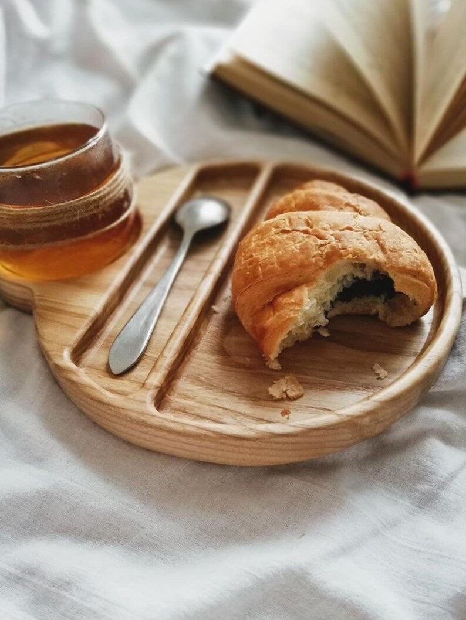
Question: Which is at a greater distance from the camera, the metal spoon or the spot at pixel (134, 6)?
[A] the spot at pixel (134, 6) [B] the metal spoon
Answer: A

Question: So how far away from us is the bitten croissant at pixel (327, 269) in this picture?
[A] 18.8 centimetres [B] 30.6 centimetres [C] 49.9 centimetres
Answer: C

Question: Camera-to-chocolate filling range?
[A] 52.2 centimetres [B] 27.3 centimetres
Answer: A

Question: Seen from the camera, which is farther off, the spot at pixel (280, 259) or the spot at pixel (103, 19)?
[A] the spot at pixel (280, 259) [B] the spot at pixel (103, 19)
Answer: B

Question: Estimate how far the spot at pixel (49, 111) lies from the metal spoon at pixel (158, 296) in the physical scene.
[A] 7.8 centimetres [B] 14.3 centimetres
Answer: B

Question: Need depth of the spot at pixel (49, 111) from the camera.
[A] 120.2 centimetres [B] 246.1 centimetres [C] 58.7 centimetres [D] 28.7 centimetres
Answer: C

